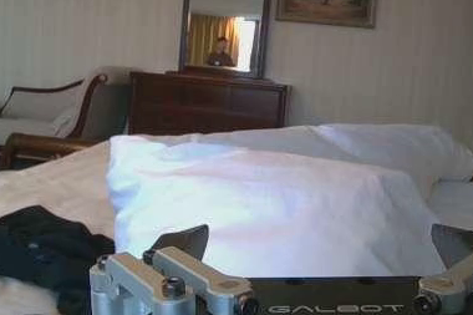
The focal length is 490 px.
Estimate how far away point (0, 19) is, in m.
3.94
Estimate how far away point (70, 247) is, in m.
0.71
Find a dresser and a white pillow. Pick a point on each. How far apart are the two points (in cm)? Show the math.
Dresser: pixel (174, 102), depth ~ 348.3 cm
White pillow: pixel (285, 214), depth ~ 49.1 cm
Difference in the image plane ~ 86.2 cm
Depth difference = 348.3 - 49.1 = 299.2 cm
Straight-line distance = sqrt(difference in the image plane**2 + depth difference**2) = sqrt(86.2**2 + 299.2**2) = 311.4 cm
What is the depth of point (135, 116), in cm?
351.7
